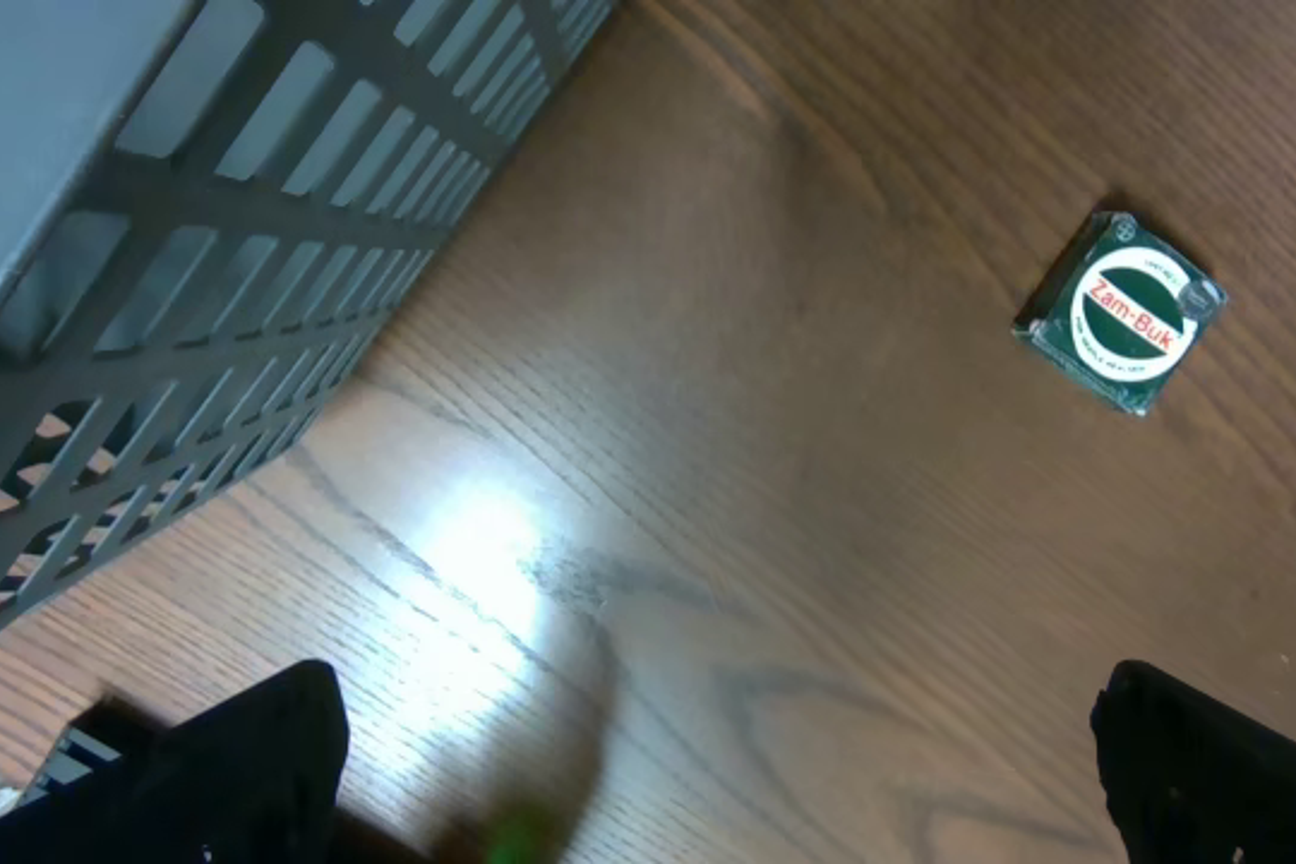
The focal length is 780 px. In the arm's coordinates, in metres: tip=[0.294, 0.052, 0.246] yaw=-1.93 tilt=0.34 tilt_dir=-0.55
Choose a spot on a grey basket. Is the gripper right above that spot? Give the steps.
Grey basket: pixel (188, 243)
Spot straight below the gripper: (672, 438)
Gap right in the picture ≈ -0.092 m
Gap up in the picture ≈ 0.062 m
Picture right, in the arm's axes = (cos(yaw), sin(yaw)) = (cos(-1.93), sin(-1.93)) = (-0.352, -0.936)
Picture up, in the arm's axes = (-sin(yaw), cos(yaw)) = (0.936, -0.352)
Move = gap right × picture right + gap up × picture up = -0.092 × (-0.352, -0.936) + 0.062 × (0.936, -0.352) = (0.090, 0.064) m
New position = tip + move = (0.294, 0.052) + (0.090, 0.064) = (0.384, 0.116) m
Length of the move = √(0.090² + 0.064²) = 0.110 m
Lined up (within 0.02 m)? 0.110 ≥ 0.02, so no
